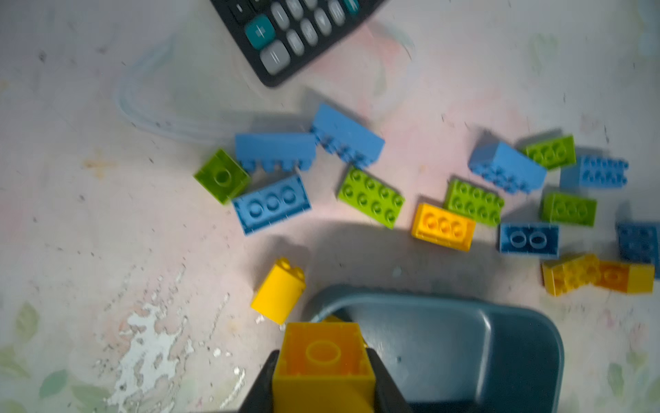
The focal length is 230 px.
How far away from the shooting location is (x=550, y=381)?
0.204 meters

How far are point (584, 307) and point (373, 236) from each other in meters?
0.309

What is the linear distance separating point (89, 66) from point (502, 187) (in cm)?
40.4

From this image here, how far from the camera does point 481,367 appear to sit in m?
0.262

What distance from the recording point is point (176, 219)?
205mm

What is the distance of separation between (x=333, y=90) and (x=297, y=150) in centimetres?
7.8

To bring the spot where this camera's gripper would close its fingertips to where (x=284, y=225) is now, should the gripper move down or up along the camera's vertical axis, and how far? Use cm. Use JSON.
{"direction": "up", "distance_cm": 4.9}

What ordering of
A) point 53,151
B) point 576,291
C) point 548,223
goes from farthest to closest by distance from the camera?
point 576,291 → point 548,223 → point 53,151

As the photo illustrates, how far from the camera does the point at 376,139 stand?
20.4 cm

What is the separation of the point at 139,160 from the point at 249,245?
11.3 cm

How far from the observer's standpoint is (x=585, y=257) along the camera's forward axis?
27.5 cm

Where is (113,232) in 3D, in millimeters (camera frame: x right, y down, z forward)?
(-177, 5, 196)

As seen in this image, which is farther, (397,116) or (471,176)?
(471,176)

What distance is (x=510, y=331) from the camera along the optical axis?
0.238 meters

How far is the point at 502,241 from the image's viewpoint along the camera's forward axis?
0.266 meters

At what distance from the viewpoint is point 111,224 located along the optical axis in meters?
0.196

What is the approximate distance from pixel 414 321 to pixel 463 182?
0.149 metres

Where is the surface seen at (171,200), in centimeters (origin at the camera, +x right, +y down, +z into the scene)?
(-13.2, -2.0, 20.3)

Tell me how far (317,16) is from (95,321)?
30.4cm

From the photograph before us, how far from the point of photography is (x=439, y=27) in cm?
24.0

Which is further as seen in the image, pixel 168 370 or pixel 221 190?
pixel 168 370

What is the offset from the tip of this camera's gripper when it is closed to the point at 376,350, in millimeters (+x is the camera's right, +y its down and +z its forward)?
(59, 73, 151)

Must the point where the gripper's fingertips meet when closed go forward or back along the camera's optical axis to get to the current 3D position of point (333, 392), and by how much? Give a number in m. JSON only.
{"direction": "back", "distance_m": 0.025}

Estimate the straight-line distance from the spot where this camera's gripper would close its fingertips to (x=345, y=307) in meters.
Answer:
0.146

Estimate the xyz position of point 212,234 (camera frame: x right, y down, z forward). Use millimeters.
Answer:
(-100, 9, 212)

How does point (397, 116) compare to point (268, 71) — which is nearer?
point (268, 71)

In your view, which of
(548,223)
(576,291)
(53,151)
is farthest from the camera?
(576,291)
